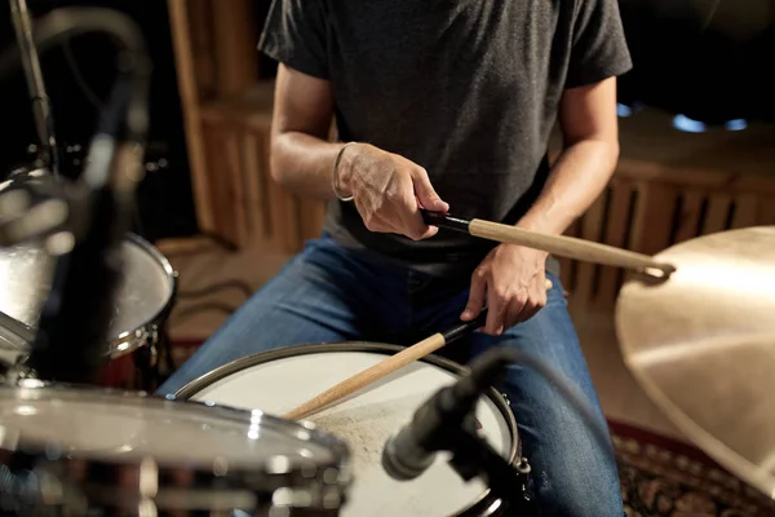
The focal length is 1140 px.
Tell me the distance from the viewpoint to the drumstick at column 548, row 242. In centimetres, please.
Estimated at 129.0 cm.
